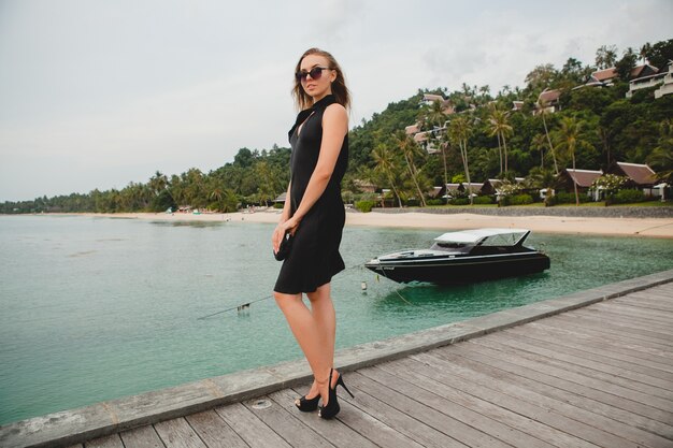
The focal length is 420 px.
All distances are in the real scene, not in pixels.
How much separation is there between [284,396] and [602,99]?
73.5 meters

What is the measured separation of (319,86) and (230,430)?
2.18m

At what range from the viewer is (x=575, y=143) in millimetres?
48188

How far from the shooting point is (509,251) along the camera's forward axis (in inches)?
600

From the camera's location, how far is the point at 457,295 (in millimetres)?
14172

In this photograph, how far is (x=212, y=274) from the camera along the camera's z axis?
69.2ft

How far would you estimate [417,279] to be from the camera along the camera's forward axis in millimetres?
14141

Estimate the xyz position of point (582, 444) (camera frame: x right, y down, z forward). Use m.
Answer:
(1.33, 1.19, 2.28)

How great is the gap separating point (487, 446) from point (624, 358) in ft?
6.82

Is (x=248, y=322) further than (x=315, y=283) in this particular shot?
Yes

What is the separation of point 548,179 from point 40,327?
1926 inches

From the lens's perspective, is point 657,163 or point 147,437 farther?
point 657,163

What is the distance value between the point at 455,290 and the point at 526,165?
176 feet

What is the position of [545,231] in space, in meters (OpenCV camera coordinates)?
(17.80, 0.64, 35.81)

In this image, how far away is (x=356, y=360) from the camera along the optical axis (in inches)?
135

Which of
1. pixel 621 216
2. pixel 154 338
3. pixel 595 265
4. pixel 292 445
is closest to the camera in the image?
pixel 292 445

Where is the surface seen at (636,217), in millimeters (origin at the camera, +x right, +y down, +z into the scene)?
(25597, -549, 35844)

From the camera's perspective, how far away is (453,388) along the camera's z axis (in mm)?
3018

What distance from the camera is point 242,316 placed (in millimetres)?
12891

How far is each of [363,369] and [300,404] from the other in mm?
860

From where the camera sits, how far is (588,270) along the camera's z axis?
18.1 meters

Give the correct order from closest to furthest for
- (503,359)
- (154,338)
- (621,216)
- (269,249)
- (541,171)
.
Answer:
1. (503,359)
2. (154,338)
3. (269,249)
4. (621,216)
5. (541,171)

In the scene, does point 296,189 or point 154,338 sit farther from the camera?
point 154,338
